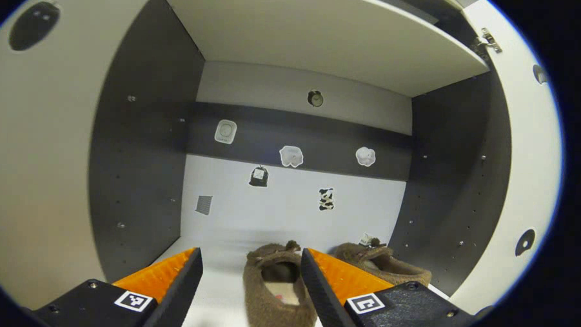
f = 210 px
shoe cabinet visible? Answer yes or no.
Yes.
Estimate the camera's range to the spot at pixel (330, 286). Reply in plain English.
It's roughly 3.6 in from the lens.
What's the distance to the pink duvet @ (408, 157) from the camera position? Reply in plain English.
I don't see a pink duvet.
When you look at this picture and think about how far things are from the camera, which would you say is nearer, the spot at pixel (195, 279) or the spot at pixel (392, 210)? Reply in plain English.
Looks like the spot at pixel (195, 279).
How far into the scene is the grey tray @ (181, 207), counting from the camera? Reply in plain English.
No grey tray in view, so I can't say.
